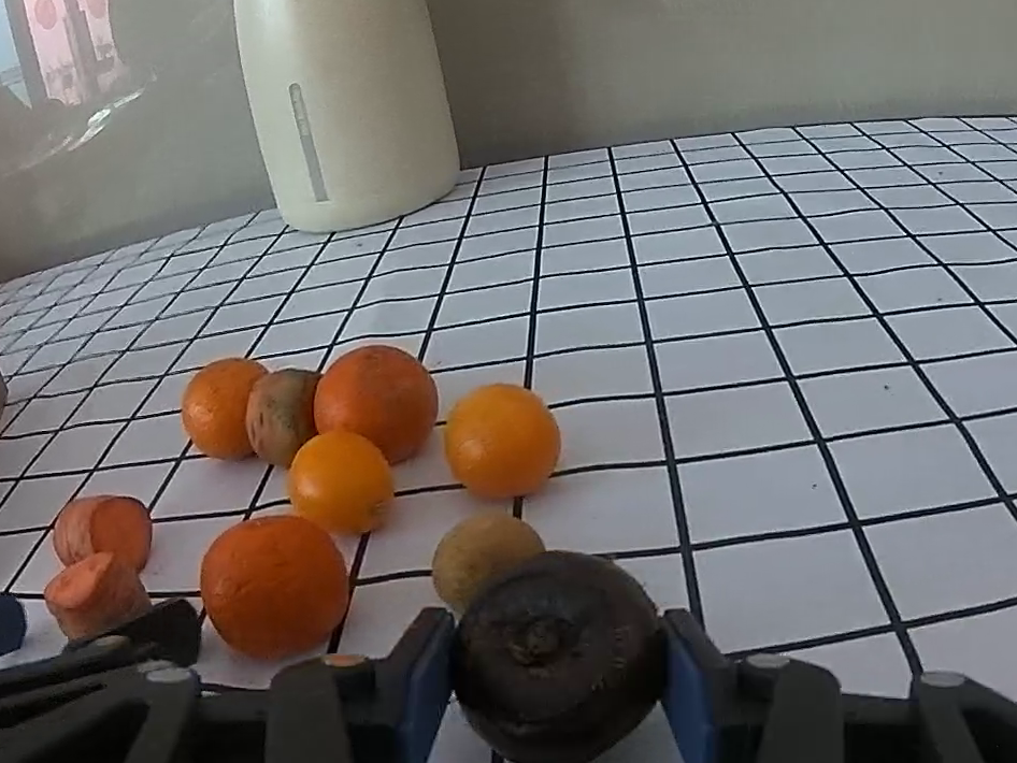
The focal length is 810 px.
With respect to the cream thermos jug, the dark round fruit at [560, 646] is positioned to the right in the frame.
If the cream thermos jug were picked up and set down at the big orange tangerine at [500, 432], it would have traveled across the image to the right.
In terms of distance from the viewer, the dark round fruit at [560, 646] is, compared with the brownish fruit at [482, 540], closer.
The depth of the cream thermos jug relative to the brownish fruit at [482, 540], from the camera's perspective: farther.
Pushing the cream thermos jug to the big orange tangerine moves it, in depth from the camera, closer
The vertical direction in the picture that takes the cream thermos jug to the brownish fruit at [482, 540] is down.
Along the image's vertical axis, the big orange tangerine is displaced from the cream thermos jug in this direction: down.
Vertical direction of the cream thermos jug from the dark round fruit at [560, 646] in the frame: up
